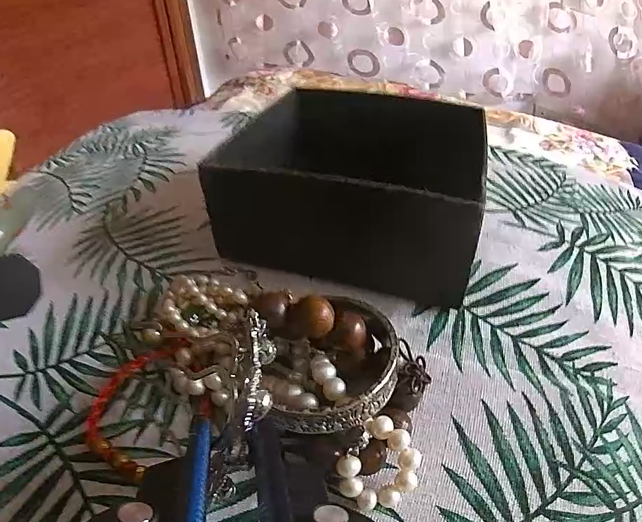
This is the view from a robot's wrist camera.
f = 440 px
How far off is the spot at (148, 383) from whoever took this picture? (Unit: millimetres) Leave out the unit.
165
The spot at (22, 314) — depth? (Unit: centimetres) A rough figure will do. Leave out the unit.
10
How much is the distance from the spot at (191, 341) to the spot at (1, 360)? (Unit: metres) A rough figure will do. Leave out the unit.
0.11
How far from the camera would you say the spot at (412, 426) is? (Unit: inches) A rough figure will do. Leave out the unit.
6
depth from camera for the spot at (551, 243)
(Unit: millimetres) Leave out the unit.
236
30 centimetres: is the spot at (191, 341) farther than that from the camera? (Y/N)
N
